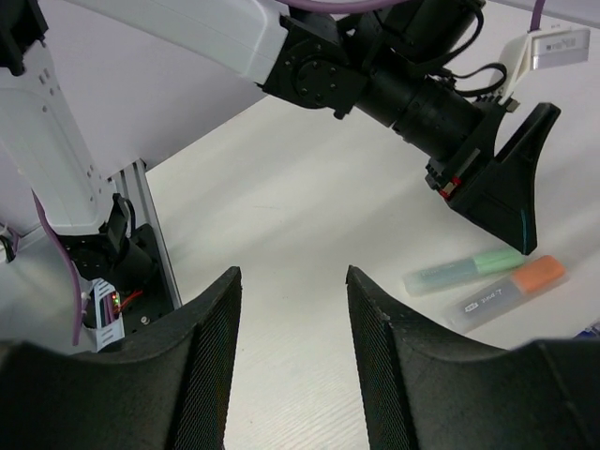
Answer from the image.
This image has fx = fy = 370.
(1) Looking at the gripper, is the mint green cap @ [497, 262] off to its left or its right?
A) right
B) left
Solution: A) right
(2) How much left-right adjustment before the fingers are lined up with the orange cap @ [538, 274]?
A) 0.227 meters left
B) 0.227 meters right
Solution: B) 0.227 meters right
(3) In the left-right direction, how far is the pale green pen from the fingers?
A) 0.181 meters right
B) 0.181 meters left
Solution: A) 0.181 meters right
(4) Along the approach direction, how far is the mint green cap @ [497, 262] past the fingertips?
A) 0.131 meters
B) 0.087 meters
Solution: A) 0.131 meters
(5) What's the camera's distance to the orange cap @ [538, 274]?
A) 0.194 meters
B) 0.338 meters
Solution: B) 0.338 meters
